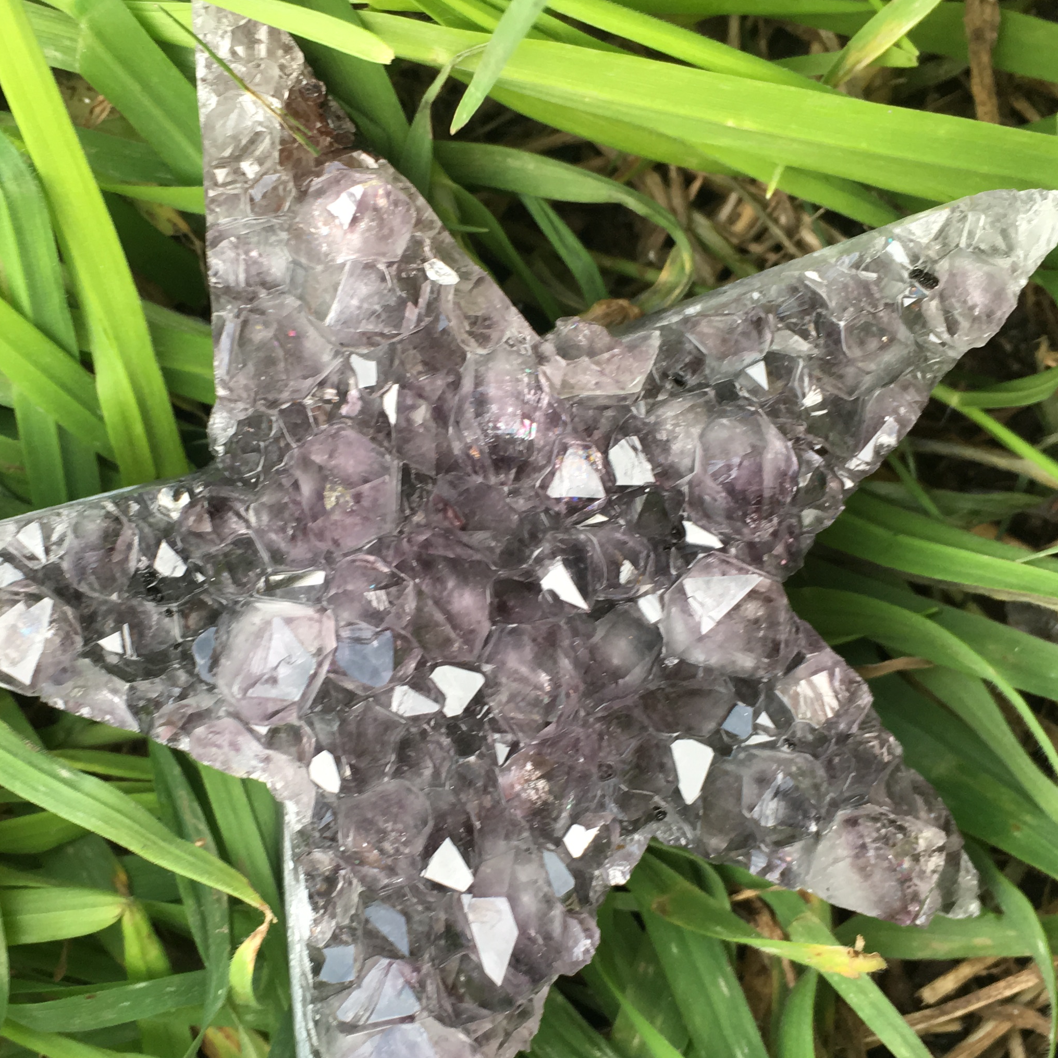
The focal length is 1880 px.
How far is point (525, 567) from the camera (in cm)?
17.0
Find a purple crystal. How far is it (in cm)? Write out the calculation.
Pixel: (480, 599)
Edge pixels: (206, 759), (1057, 220)
Span in pixels = sqrt((1057 - 206)^2 + (759 - 220)^2) = 1007 px
True span: about 9.0 cm
Depth = focal length * true span / span in pixels = 1880 * 9.0 / 1007 = 16.8 cm
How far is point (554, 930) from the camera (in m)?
0.169
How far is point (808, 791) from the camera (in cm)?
17.3
